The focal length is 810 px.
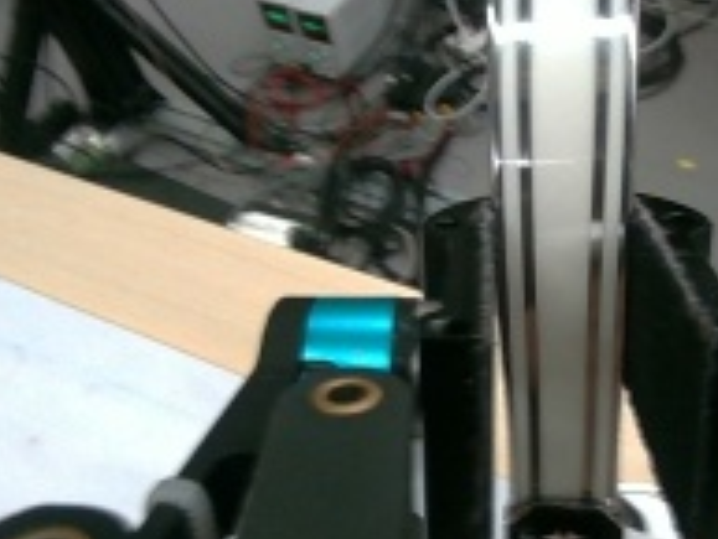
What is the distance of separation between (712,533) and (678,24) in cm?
158.6

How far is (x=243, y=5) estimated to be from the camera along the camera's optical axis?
1.758 metres

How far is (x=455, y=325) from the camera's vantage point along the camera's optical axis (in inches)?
3.10

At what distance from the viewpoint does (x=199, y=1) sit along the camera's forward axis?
5.936ft

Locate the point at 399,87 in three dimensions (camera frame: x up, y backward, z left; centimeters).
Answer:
(32.8, -144.9, -7.7)

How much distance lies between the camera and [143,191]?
1.397 metres

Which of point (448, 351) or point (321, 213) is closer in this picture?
point (448, 351)

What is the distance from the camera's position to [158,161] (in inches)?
57.60

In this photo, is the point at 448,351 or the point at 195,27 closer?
the point at 448,351

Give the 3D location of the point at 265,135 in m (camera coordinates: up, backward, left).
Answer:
(0.231, -1.418, 0.154)

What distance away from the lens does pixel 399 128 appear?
4.535 ft

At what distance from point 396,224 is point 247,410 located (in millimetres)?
1179

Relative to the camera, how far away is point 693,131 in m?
1.289

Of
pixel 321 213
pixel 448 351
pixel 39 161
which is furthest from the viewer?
pixel 39 161

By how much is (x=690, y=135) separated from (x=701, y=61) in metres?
0.197

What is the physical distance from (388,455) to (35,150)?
4.751 ft

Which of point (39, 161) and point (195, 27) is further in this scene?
point (195, 27)

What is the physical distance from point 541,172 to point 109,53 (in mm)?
1415

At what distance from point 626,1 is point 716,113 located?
1.372 meters

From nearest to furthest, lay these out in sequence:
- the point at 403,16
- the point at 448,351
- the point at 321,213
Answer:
the point at 448,351 → the point at 321,213 → the point at 403,16

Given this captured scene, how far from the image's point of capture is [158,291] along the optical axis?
1.533ft

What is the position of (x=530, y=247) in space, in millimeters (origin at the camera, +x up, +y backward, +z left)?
(3, -94, -20)

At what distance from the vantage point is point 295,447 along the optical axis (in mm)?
64
